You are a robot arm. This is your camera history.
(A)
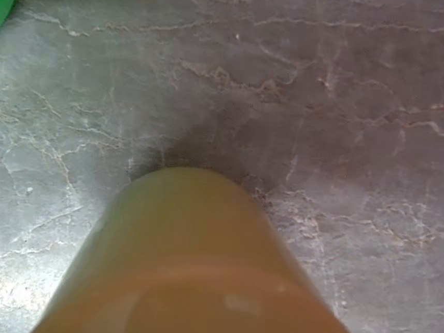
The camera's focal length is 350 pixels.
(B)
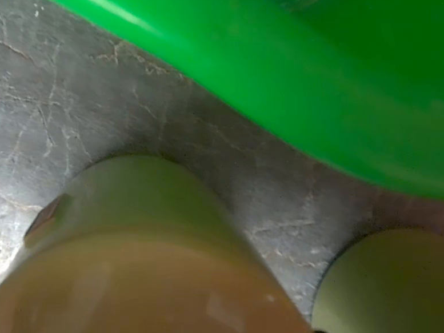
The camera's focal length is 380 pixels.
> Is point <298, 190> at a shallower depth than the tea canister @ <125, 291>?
nope
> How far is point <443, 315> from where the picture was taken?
14.0 cm
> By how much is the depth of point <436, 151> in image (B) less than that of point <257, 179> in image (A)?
10.0 cm
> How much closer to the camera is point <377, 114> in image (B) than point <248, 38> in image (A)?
9.5 cm
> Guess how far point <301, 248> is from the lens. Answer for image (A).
18.2 cm
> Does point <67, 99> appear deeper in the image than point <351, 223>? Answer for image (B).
nope
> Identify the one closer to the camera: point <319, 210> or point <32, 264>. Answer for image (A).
point <32, 264>
